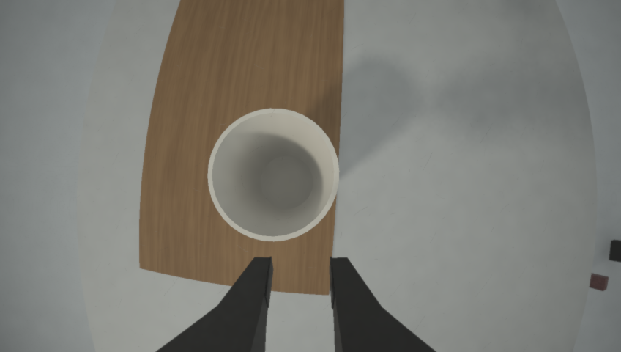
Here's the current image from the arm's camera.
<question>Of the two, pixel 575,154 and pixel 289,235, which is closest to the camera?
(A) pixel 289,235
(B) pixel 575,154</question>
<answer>(A)</answer>
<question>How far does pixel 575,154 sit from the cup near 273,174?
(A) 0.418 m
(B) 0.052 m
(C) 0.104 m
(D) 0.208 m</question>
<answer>(A)</answer>
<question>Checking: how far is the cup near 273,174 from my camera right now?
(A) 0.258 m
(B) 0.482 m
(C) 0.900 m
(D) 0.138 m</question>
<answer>(A)</answer>
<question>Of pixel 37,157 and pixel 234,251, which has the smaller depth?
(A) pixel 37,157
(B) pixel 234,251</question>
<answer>(B)</answer>
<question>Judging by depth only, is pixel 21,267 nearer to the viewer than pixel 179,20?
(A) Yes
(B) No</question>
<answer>(B)</answer>
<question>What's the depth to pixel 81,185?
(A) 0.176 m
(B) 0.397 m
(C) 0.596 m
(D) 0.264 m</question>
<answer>(D)</answer>
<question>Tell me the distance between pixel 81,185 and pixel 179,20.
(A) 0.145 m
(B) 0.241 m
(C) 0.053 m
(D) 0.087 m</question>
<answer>(B)</answer>
